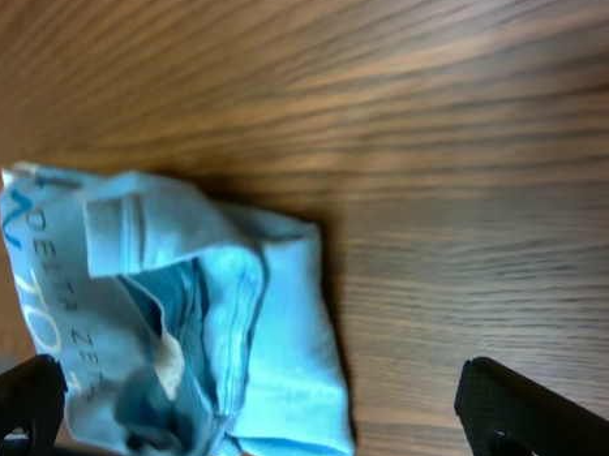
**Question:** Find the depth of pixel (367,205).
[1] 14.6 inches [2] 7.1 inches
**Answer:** [2]

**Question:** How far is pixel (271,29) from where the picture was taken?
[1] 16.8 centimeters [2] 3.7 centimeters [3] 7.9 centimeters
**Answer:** [1]

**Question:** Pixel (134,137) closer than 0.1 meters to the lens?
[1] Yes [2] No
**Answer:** [2]

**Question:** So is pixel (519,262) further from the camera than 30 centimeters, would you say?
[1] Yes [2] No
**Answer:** [2]

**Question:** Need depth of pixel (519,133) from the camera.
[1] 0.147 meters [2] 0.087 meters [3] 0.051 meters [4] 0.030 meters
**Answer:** [1]

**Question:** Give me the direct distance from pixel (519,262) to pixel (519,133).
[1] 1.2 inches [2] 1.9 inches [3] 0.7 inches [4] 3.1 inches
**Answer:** [2]

